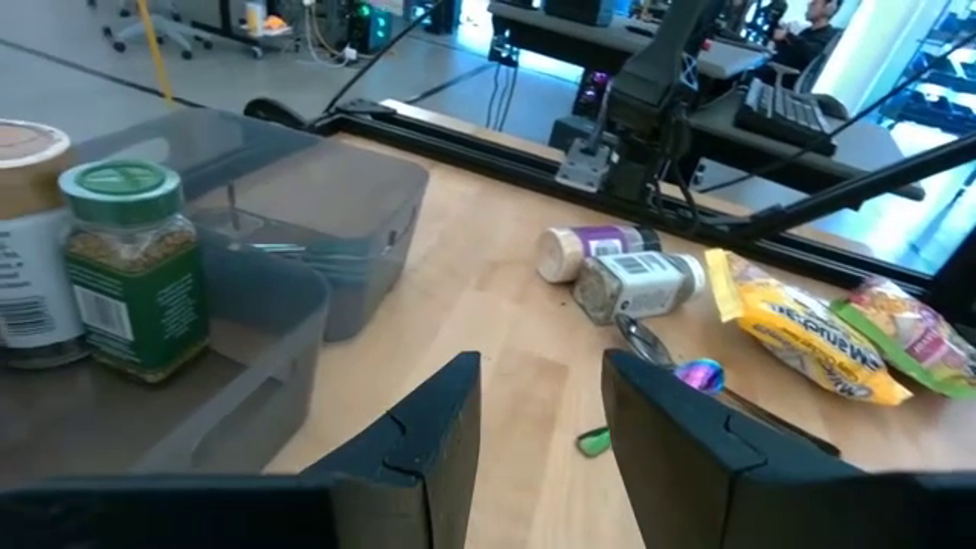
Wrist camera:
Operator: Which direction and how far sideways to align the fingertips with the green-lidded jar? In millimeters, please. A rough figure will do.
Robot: left by 171
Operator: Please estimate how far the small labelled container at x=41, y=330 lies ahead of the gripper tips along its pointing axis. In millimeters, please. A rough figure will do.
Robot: 119
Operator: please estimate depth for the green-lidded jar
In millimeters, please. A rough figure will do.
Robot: 217
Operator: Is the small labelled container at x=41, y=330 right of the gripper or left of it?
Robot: left
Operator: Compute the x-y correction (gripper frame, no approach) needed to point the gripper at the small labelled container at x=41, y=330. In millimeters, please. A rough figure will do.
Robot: left by 231 / down by 50
